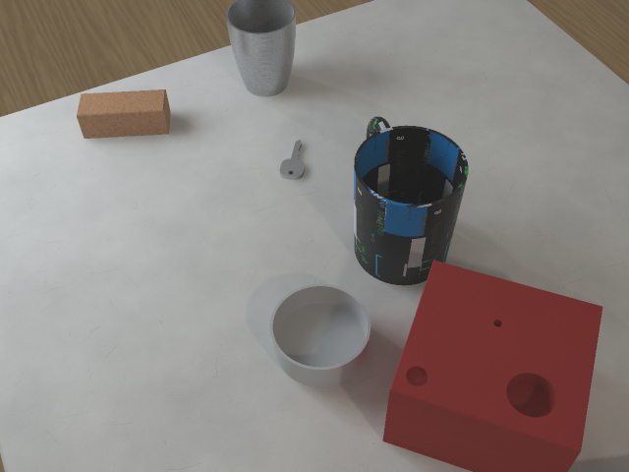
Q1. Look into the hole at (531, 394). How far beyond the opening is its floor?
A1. ~13 mm.

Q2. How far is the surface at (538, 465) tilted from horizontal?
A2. ~90 deg.

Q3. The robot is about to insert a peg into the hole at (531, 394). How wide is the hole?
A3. ~26 mm.

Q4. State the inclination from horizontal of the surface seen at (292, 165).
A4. ~0 deg.

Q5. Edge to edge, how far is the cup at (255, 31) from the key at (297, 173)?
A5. ~59 mm.

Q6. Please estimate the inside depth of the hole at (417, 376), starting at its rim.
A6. ~3 mm.

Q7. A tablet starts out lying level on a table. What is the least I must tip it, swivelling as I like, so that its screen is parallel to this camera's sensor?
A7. ~39 deg.

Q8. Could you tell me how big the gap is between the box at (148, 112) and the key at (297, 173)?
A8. ~100 mm.

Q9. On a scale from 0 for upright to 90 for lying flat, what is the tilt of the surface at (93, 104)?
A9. ~90 deg.

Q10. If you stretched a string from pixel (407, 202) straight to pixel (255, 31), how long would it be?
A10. ~213 mm.

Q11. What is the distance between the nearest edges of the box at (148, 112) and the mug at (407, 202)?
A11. ~166 mm.

